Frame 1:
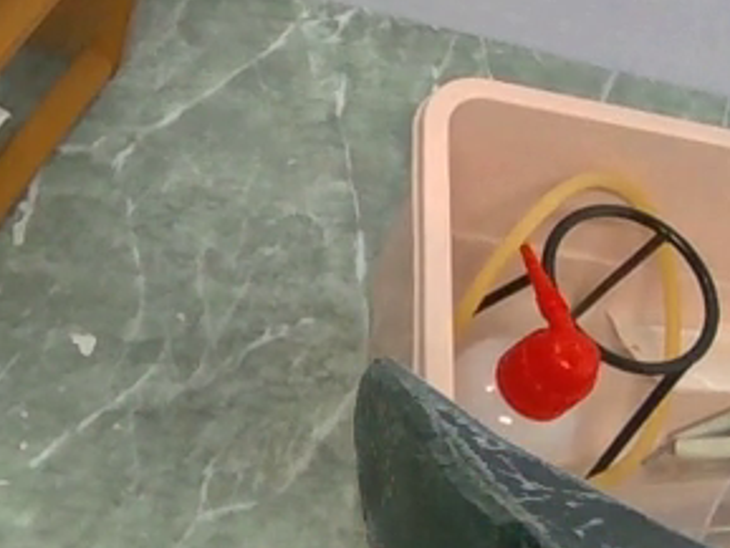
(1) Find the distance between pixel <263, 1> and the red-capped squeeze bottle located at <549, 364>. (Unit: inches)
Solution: 13.5
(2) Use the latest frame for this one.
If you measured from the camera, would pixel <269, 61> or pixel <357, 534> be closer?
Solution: pixel <357, 534>
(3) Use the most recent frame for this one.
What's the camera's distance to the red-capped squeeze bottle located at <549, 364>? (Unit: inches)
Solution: 17.7
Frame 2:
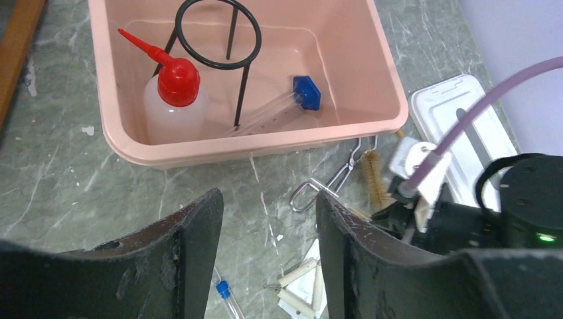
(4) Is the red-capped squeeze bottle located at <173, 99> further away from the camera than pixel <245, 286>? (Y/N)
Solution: N
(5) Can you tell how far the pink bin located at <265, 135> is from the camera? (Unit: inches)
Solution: 9.5
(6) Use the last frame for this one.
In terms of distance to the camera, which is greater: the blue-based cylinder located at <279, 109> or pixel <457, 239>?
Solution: blue-based cylinder located at <279, 109>
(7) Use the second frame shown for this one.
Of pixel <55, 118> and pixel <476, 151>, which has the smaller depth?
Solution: pixel <55, 118>
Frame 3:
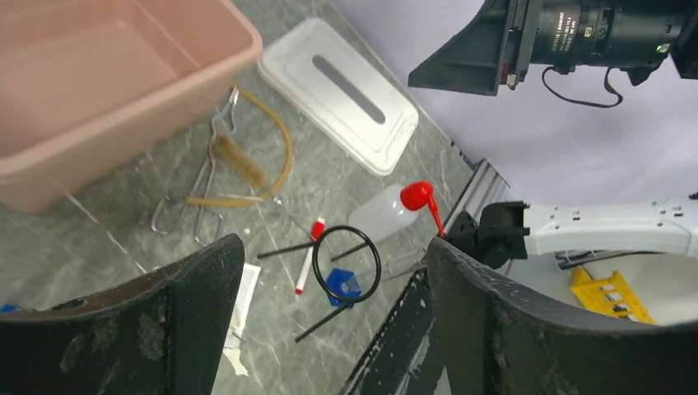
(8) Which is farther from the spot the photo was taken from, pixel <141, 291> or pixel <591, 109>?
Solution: pixel <591, 109>
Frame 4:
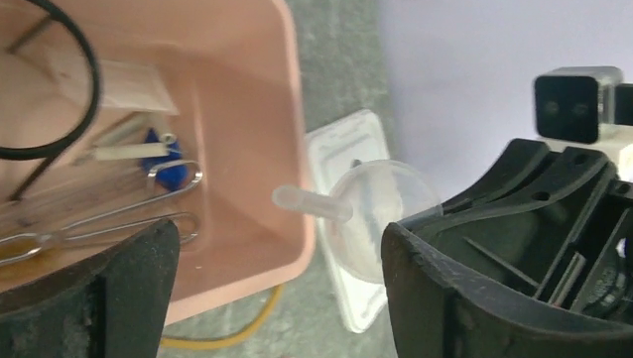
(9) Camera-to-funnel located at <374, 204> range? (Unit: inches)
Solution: 8.5
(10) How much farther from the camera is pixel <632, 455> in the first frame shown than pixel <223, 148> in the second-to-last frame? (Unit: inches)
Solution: 4.2
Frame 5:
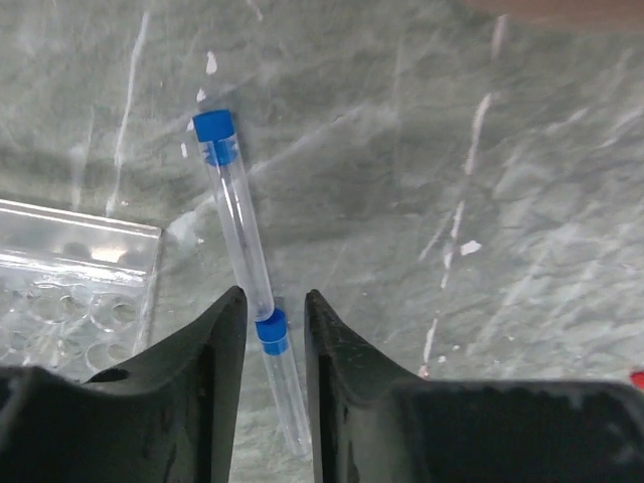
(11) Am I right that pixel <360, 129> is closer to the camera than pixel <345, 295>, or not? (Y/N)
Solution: Y
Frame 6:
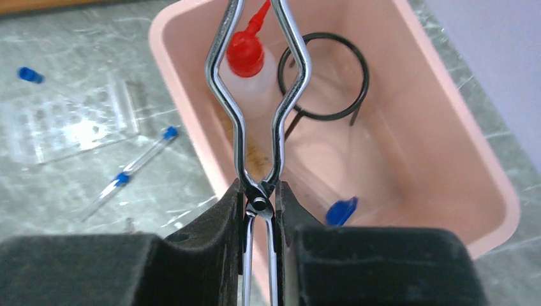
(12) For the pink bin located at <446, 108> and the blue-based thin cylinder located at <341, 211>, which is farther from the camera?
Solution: blue-based thin cylinder
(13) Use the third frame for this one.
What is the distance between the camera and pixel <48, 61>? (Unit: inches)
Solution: 15.8
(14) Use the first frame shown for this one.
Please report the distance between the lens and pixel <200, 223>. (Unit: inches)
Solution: 23.4
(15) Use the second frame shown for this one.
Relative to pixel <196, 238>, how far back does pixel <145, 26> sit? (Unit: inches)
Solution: 9.5
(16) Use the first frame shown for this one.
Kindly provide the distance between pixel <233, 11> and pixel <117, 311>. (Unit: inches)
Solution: 8.8
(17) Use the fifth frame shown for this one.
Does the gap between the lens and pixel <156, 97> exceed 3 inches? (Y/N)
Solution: Y
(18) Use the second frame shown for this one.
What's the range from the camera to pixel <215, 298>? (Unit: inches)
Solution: 12.9
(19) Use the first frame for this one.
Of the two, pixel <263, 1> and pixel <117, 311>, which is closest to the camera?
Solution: pixel <117, 311>
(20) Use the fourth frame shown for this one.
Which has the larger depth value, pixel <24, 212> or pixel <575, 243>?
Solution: pixel <24, 212>
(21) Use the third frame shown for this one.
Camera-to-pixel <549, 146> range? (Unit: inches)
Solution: 28.5
